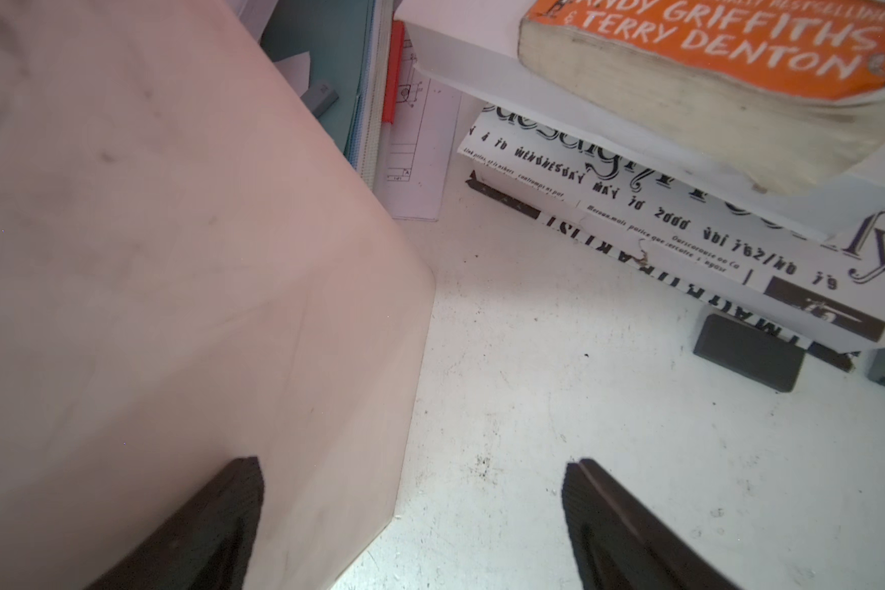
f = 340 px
1. left or right of the jaws: the orange paperback at pixel (808, 42)
Tell me briefly.
Right for the orange paperback at pixel (808, 42).
2. What is the projected distance from the fingertips to the orange paperback at pixel (808, 42) along the approach direction? Tell me briefly.
Roughly 71 millimeters.
